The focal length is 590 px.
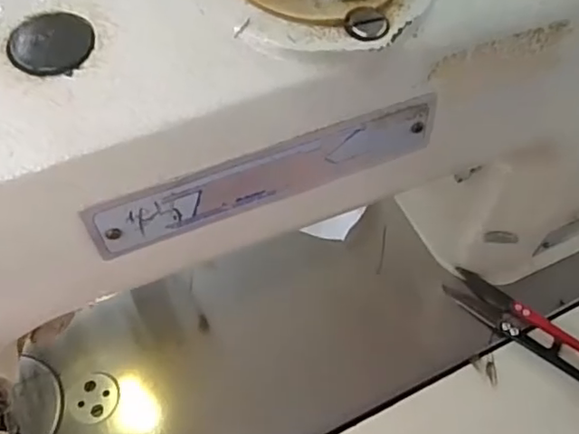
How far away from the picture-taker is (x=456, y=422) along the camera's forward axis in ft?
1.026

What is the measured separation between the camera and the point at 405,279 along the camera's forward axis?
43.7 cm

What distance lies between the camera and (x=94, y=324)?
0.352 meters

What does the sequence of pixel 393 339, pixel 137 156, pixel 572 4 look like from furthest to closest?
pixel 393 339 > pixel 572 4 > pixel 137 156

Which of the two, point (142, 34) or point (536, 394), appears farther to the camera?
point (536, 394)

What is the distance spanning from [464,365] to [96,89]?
10.32 inches

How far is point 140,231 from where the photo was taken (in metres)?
0.167

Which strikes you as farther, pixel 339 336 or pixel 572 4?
pixel 339 336

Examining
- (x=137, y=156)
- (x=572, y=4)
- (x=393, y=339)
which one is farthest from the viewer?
(x=393, y=339)

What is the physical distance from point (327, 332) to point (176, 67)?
33.5 centimetres

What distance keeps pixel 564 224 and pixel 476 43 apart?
0.633 feet

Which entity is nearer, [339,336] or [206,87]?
[206,87]

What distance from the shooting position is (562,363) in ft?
1.082

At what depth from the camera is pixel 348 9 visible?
0.519 ft

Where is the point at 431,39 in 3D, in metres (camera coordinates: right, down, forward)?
(0.039, -0.049, 0.163)

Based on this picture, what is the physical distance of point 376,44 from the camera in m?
0.153

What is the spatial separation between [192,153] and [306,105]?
3.3 cm

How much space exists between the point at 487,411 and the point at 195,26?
259 mm

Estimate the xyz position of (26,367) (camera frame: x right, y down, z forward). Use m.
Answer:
(-0.146, 0.083, 0.334)

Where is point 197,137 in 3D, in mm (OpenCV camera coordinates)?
(-24, -21, 154)

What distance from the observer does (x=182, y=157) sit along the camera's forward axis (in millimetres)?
156

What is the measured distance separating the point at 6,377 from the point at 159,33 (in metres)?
0.137

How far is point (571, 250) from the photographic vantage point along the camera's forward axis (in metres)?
0.357
